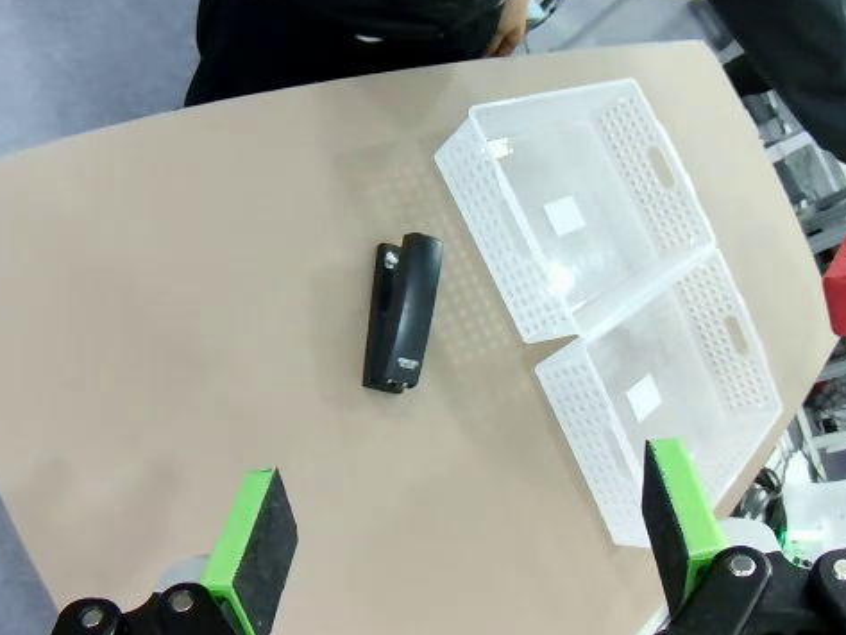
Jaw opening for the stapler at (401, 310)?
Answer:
I'd say 4.8 centimetres.
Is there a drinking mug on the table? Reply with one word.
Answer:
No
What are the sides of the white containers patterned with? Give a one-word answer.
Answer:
Holes
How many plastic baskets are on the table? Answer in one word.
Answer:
Two
